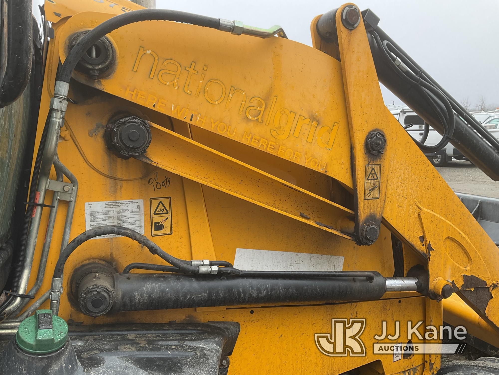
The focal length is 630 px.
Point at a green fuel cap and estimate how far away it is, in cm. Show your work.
Location: (42, 333)
Endpoints: (15, 339), (66, 326)
Size in pixels = √((66 − 15)² + (339 − 326)²) = 53 px
Physical size ≈ 10.7 cm
Depth = focal length × physical size ÷ size in pixels = 630 × 10.7 ÷ 53 = 127.2 cm
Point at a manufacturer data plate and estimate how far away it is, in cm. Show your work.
Location: (115, 215)
Endpoints: (84, 215), (143, 214)
Size in pixels = √((143 − 84)² + (215 − 214)²) = 59 px
Physical size ≈ 15.5 cm
Depth = focal length × physical size ÷ size in pixels = 630 × 15.5 ÷ 59 = 165.5 cm
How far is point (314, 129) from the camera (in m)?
1.77
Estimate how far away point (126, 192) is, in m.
1.69
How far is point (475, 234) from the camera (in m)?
2.07
